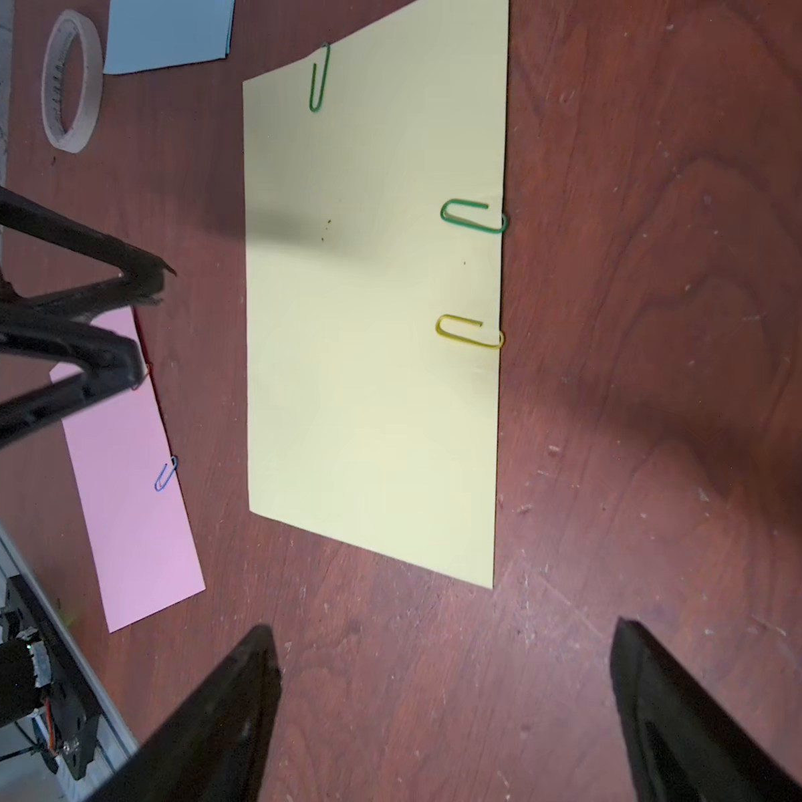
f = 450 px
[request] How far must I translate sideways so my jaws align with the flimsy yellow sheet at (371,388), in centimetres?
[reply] Just about 3.5 cm to the left.
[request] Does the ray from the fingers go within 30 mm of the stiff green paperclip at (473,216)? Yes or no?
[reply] no
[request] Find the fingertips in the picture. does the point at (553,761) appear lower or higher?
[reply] The point at (553,761) is lower in the picture.
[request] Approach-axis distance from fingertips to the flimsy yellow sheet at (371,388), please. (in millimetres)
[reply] Around 112 mm forward.
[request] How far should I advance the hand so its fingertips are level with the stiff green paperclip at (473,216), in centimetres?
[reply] 11.2 cm ahead.
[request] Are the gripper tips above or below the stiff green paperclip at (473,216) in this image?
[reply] The gripper tips appear below the stiff green paperclip at (473,216) in the image.
